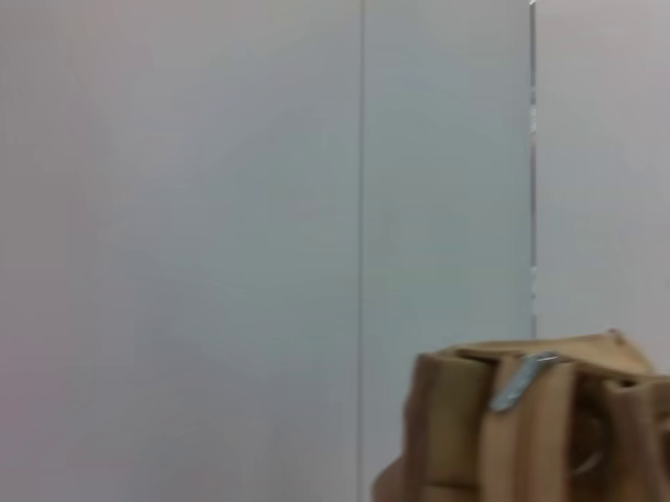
Question: depth from camera for the point at column 25, row 159
(in centimetres) Number only.
Answer: 45.0

Question: depth from camera for the point at column 176, row 260
(in centimetres) Number only.
Answer: 53.7

Question: depth from camera for the point at column 142, row 218
(in centimetres) Number only.
Answer: 51.5

Question: depth from camera for the point at column 417, row 292
(in centimetres) Number only.
Answer: 80.8

